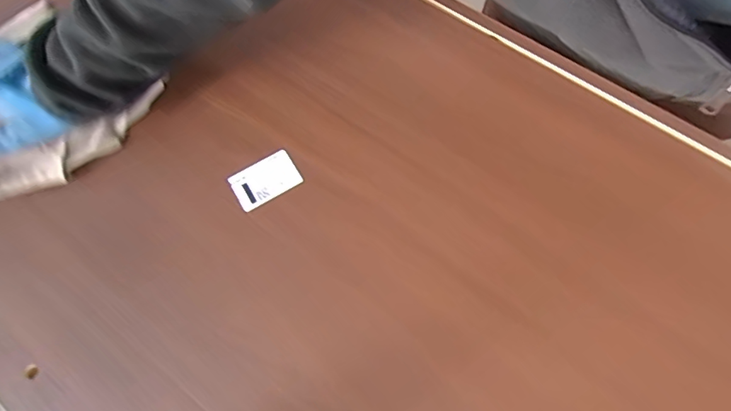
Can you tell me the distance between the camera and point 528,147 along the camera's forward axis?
1.553ft

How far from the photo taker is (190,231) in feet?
1.42

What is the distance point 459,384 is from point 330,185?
210 mm

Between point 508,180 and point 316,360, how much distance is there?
0.24 metres

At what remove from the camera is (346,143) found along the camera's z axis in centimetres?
47.5

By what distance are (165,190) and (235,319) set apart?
14.2 cm

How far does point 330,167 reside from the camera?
0.46 metres

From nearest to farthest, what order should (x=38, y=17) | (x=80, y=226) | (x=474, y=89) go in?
(x=80, y=226) < (x=474, y=89) < (x=38, y=17)

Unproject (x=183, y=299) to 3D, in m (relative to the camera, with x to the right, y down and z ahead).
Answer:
(-0.154, 0.079, 0.409)

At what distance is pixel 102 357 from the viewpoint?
39.1 centimetres

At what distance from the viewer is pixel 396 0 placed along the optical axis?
1.745 feet

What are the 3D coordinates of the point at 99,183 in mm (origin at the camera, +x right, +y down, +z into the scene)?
(-251, -21, 456)

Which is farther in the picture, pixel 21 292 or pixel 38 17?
pixel 38 17

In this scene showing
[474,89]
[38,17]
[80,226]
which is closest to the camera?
[80,226]

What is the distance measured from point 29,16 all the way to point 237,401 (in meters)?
0.50

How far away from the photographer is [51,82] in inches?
16.21

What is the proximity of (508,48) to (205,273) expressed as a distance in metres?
0.38

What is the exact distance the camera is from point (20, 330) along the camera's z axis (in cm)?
40.8

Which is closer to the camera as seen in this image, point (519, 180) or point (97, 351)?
point (97, 351)

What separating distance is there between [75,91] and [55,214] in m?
0.12

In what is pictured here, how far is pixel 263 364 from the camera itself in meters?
0.40

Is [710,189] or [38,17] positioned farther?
[38,17]

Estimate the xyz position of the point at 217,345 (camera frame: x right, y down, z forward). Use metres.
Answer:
(-0.123, 0.116, 0.400)
